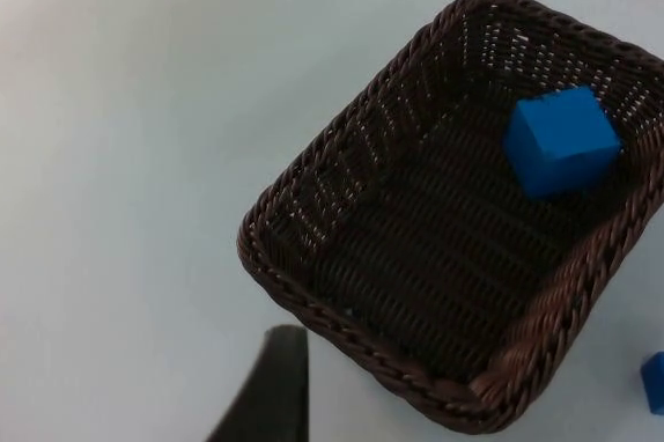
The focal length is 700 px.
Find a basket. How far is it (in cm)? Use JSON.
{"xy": [317, 177], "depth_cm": 46.1}
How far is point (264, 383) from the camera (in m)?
0.094
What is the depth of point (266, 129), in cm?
56.0
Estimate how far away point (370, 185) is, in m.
0.502
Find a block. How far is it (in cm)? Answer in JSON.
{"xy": [560, 140], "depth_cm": 45.3}
